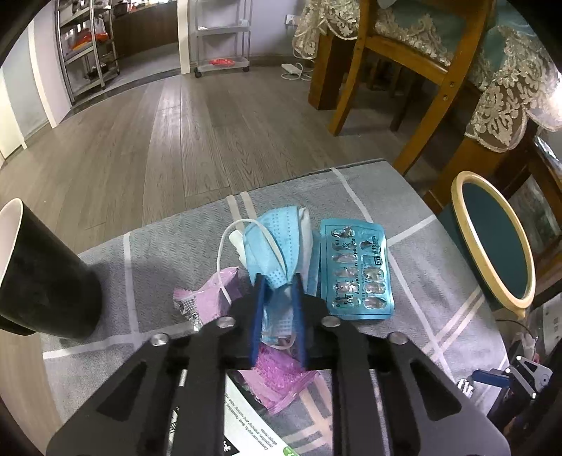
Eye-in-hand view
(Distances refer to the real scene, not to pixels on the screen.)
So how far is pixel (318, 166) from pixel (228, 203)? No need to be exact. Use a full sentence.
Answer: The real-world distance between pixel (318, 166) and pixel (228, 203) is approximately 468 mm.
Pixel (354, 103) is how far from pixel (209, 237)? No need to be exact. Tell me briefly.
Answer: The distance separating pixel (209, 237) and pixel (354, 103) is roughly 1111 mm.
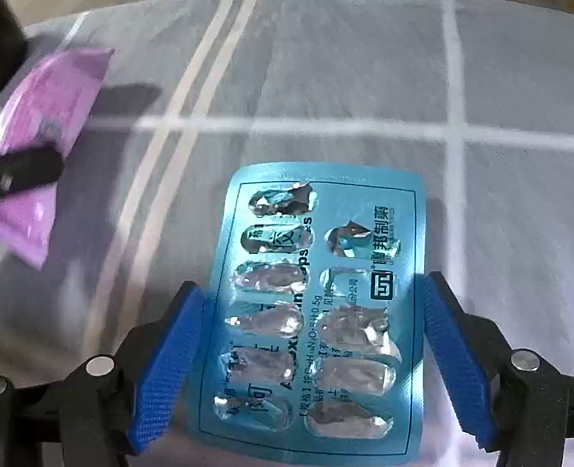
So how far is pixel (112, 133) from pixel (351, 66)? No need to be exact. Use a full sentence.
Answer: The real-world distance between pixel (112, 133) and pixel (351, 66) is approximately 122 mm.
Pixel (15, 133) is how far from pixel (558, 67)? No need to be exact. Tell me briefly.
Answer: The distance separating pixel (558, 67) and pixel (15, 133) is roughly 264 mm.
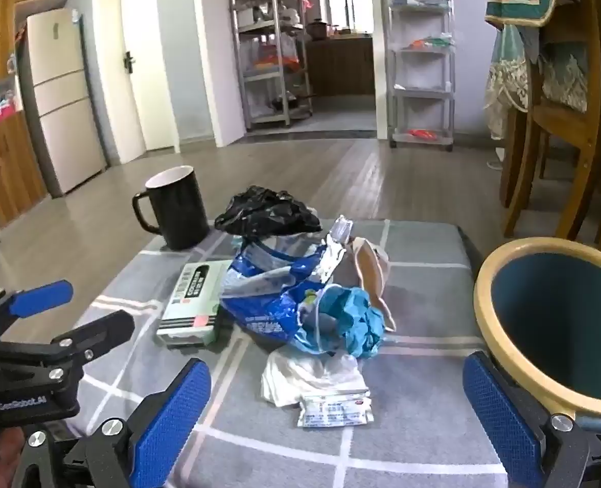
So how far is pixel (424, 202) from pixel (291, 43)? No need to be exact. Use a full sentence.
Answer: The real-world distance between pixel (424, 202) and pixel (291, 43) is approximately 2235 mm.
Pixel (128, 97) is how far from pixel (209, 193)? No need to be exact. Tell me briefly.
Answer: The distance separating pixel (209, 193) and pixel (128, 97) is roughly 2025 mm.
